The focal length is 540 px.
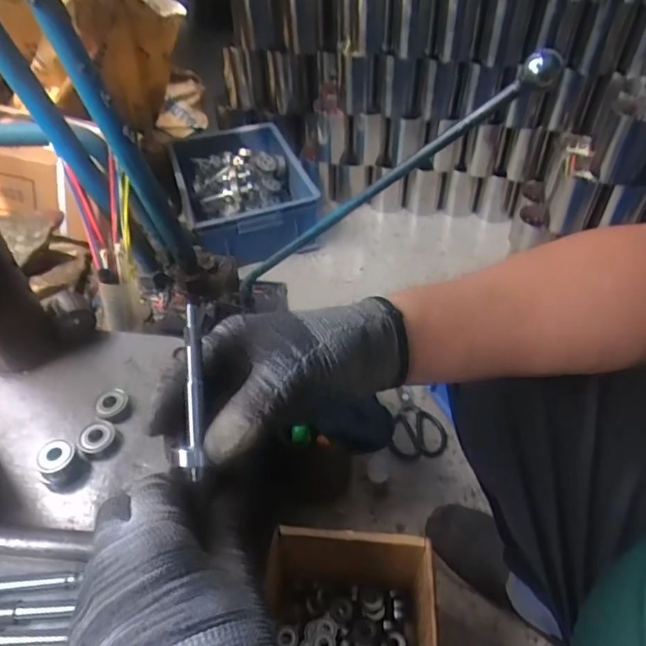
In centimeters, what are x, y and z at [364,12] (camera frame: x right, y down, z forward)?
(9.0, -66.2, 115.8)

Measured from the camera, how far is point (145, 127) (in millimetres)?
1314

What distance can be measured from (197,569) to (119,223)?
1.475 ft

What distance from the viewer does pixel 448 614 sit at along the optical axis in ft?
2.507

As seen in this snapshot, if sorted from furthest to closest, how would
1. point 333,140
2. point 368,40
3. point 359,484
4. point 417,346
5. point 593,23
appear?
point 333,140 > point 368,40 > point 593,23 > point 359,484 > point 417,346

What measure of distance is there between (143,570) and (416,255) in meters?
1.079

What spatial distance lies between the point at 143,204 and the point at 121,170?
1.60 inches

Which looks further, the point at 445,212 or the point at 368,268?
the point at 445,212

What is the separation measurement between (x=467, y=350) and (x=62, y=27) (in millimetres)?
430

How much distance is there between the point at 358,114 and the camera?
4.296 feet

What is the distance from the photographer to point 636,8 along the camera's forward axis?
3.470 ft

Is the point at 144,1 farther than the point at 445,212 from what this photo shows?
No

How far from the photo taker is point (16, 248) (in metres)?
0.699

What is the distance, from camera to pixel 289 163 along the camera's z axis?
1.350 m

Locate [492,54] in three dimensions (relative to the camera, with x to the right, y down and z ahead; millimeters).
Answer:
(359, -569, 1149)

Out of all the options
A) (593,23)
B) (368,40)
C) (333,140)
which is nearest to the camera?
(593,23)

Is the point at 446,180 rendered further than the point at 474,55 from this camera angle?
Yes

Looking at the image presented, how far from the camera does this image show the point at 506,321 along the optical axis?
38.6 centimetres

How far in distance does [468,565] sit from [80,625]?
0.647 m

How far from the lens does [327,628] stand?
2.304 feet

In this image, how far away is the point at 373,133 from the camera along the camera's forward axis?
1321mm

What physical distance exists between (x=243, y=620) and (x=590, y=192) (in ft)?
3.460

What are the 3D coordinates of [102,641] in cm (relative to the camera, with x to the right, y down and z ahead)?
(-9.7, 14.0, 23.9)
